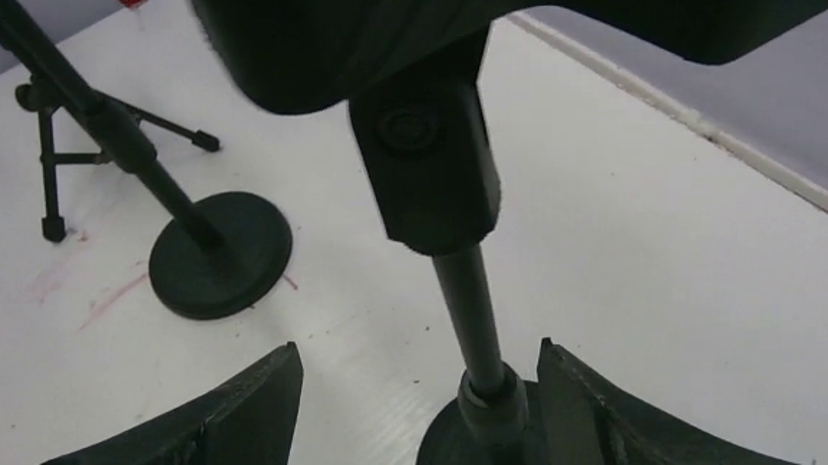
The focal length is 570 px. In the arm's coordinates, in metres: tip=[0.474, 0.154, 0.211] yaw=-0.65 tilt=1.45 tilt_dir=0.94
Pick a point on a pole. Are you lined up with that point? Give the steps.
Pole: at (474, 313)
Where the gripper would land, going straight down: (418, 358)
Error right in the image ≈ 0.016 m
Error up in the image ≈ 0.006 m
Image right, in the arm's axes = (cos(yaw), sin(yaw)) = (cos(-0.65), sin(-0.65)) = (0.796, -0.605)
Image up, in the arm's axes = (-sin(yaw), cos(yaw)) = (0.605, 0.796)
Move = error right × image right + error up × image up = 0.016 × (0.796, -0.605) + 0.006 × (0.605, 0.796) = (0.016, -0.005) m
Goal = tip + move = (0.474, 0.154) + (0.016, -0.005) = (0.490, 0.149) m
Distance to move = √(0.016² + (-0.005)²) = 0.017 m
Lined up (within 0.02 m)? 0.017 < 0.02, so yes
